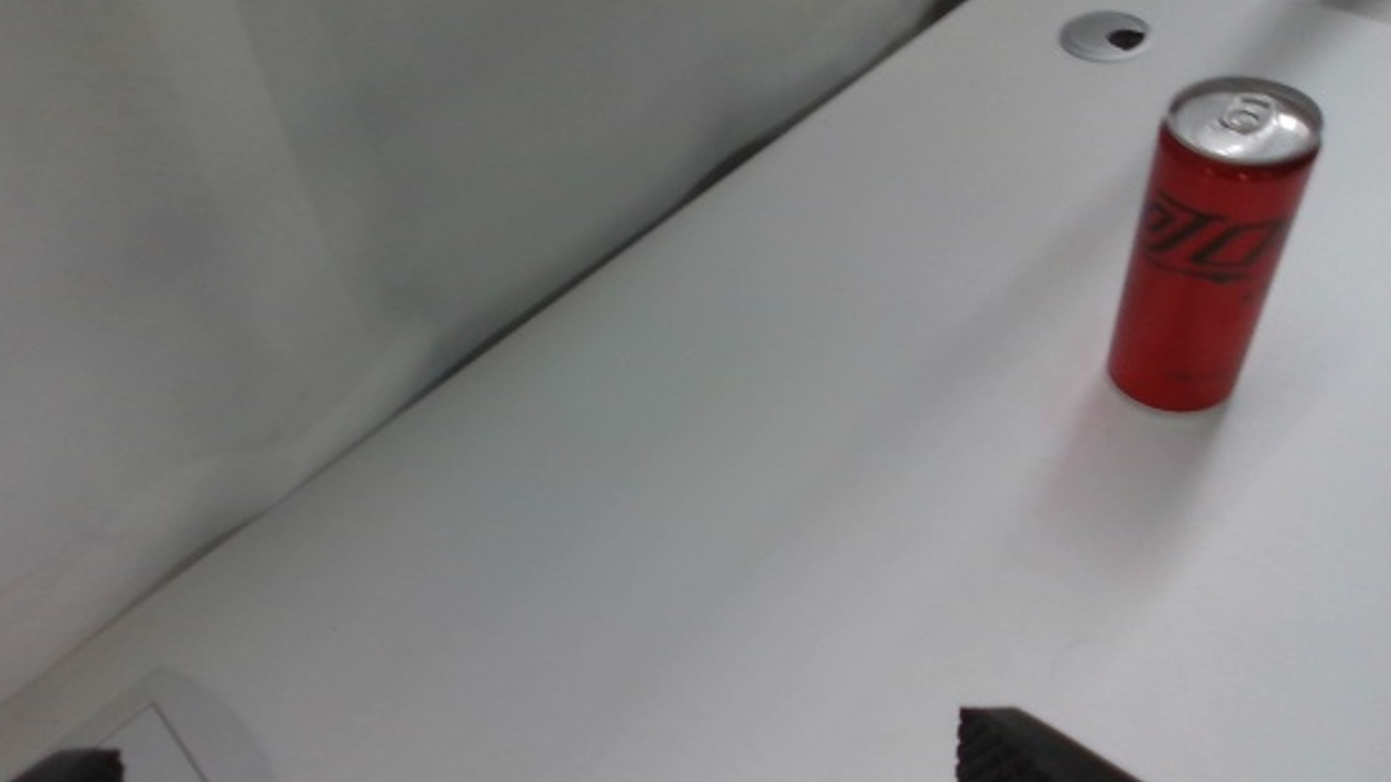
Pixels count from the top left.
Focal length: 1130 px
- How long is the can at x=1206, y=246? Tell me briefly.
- The estimated length of the can at x=1206, y=246 is 13.3 centimetres.
